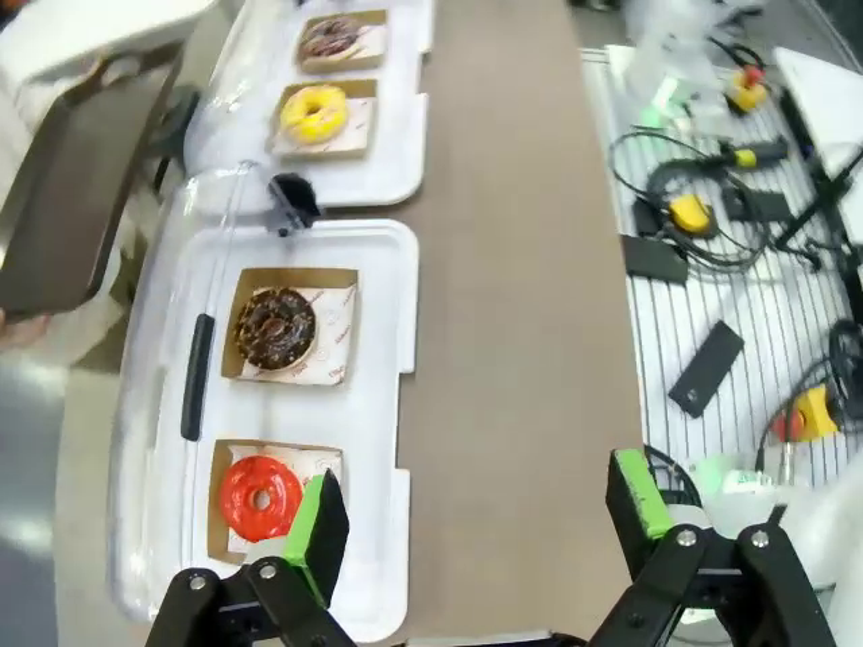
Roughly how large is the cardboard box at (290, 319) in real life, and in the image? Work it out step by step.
Real size: about 12.8 cm
Edge pixels: (284, 383), (295, 269)
Size in the image = sqrt((295 - 284)^2 + (383 - 269)^2) = 115 px
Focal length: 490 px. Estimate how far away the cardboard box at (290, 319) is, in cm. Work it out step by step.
Depth = focal length * real size / size in the image = 490 * 12.8 / 115 = 54.5 cm
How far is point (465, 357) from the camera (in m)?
0.518
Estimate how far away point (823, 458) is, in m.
0.556
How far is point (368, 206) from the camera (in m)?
0.582
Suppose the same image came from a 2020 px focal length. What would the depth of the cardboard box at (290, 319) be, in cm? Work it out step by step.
Depth = focal length * real size / size in the image = 2020 * 12.8 / 115 = 224.8 cm
